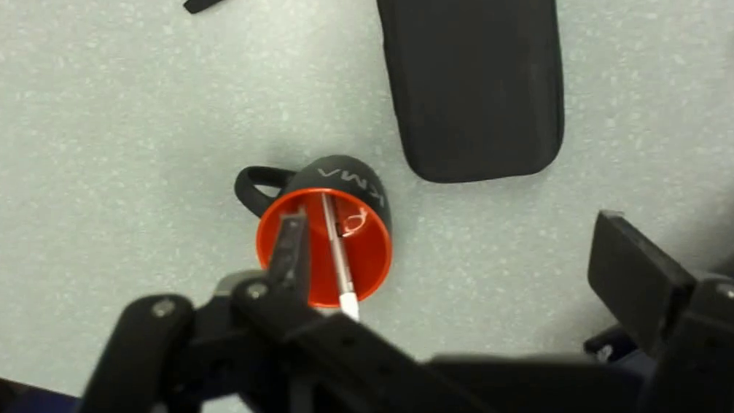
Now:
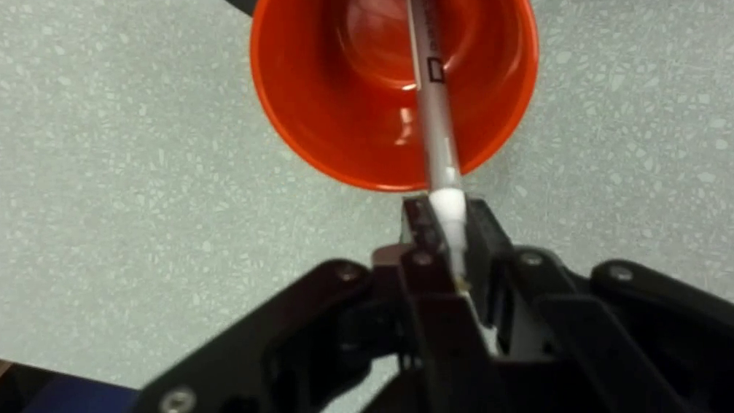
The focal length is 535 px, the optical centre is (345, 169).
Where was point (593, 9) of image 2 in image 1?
[436, 197]
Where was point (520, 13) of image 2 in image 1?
[377, 225]
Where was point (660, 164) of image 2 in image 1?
[475, 281]
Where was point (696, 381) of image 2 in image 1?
on the gripper
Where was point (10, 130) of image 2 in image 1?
[76, 228]
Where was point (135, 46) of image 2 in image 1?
[171, 187]
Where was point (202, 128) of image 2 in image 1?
[207, 238]
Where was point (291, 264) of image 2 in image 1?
hidden
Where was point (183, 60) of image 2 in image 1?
[200, 198]
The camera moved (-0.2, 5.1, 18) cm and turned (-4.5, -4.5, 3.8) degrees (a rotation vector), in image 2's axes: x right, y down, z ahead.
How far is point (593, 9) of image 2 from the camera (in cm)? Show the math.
Match in image 1: (436, 197)
Lens distortion: small
With the camera's turn undone = (436, 197) rotated by (4.5, 4.5, -3.8) degrees = (480, 147)
Parallax in y = 147 - 9 = 138 px
Pixels from centre = 147 - 169 = -22 px
Depth = (focal length · move down - pixels from centre · move ahead) / parallax = (535 · 5.1 - (-22) · 18) / 138 = (2728.5 - (-396)) / 138 = 3124.5 / 138 = 22.6 cm
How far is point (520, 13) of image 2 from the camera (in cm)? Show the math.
Match in image 1: (377, 225)
Lens distortion: small
With the camera's turn undone = (377, 225) rotated by (4.5, 4.5, -3.8) degrees = (421, 179)
Parallax in y = 179 - 13 = 166 px
Pixels from centre = 179 - 169 = 10 px
Depth = (focal length · move down - pixels from centre · move ahead) / parallax = (535 · 5.1 - 10 · 18) / 166 = (2728.5 - 180) / 166 = 2548.5 / 166 = 15.4 cm
